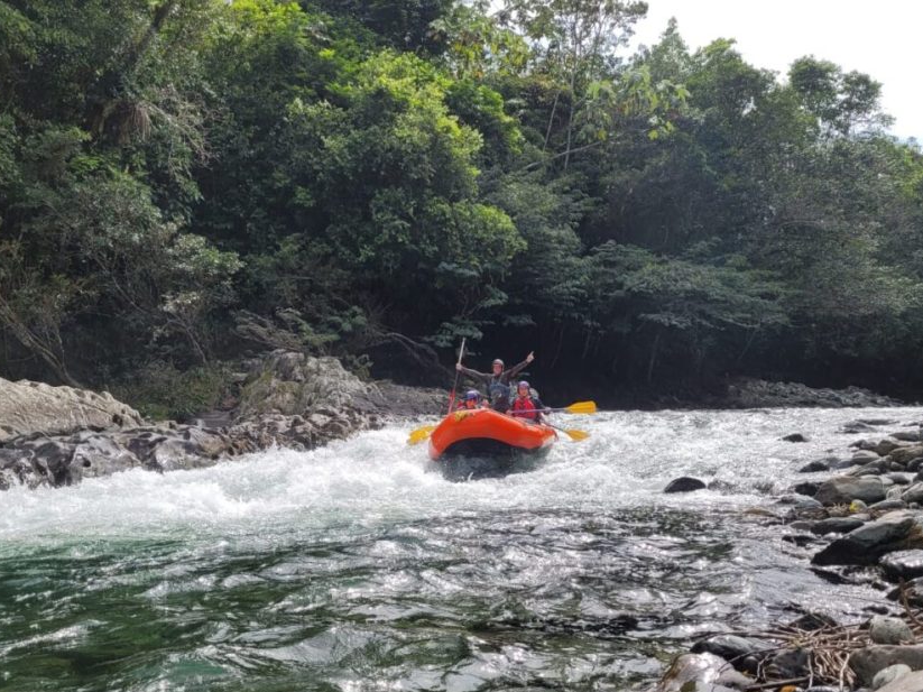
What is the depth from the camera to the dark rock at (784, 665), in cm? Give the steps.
Edge pixels: (764, 670), (809, 666)
Physical span across the view ≈ 19.0 cm
Span in pixels = √((809 − 764)² + (670 − 666)²) = 45 px
Focal length ≈ 770 px
Distance = focal length × physical span ÷ span in pixels = 770 × 19.0 ÷ 45 = 325.1 cm
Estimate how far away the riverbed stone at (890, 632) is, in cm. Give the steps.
Edge pixels: (867, 630), (912, 632)
Physical span across the view ≈ 19.3 cm
Span in pixels = √((912 − 867)² + (632 − 630)²) = 45 px
Distance = focal length × physical span ÷ span in pixels = 770 × 19.3 ÷ 45 = 330.2 cm
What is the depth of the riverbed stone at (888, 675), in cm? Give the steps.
Edge pixels: (869, 687), (911, 667)
Physical span across the view ≈ 16.5 cm
Span in pixels = √((911 − 869)² + (687 − 667)²) = 47 px
Distance = focal length × physical span ÷ span in pixels = 770 × 16.5 ÷ 47 = 270.3 cm
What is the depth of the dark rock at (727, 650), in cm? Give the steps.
Edge pixels: (699, 640), (760, 664)
Physical span across the view ≈ 29.6 cm
Span in pixels = √((760 − 699)² + (664 − 640)²) = 66 px
Distance = focal length × physical span ÷ span in pixels = 770 × 29.6 ÷ 66 = 345.3 cm
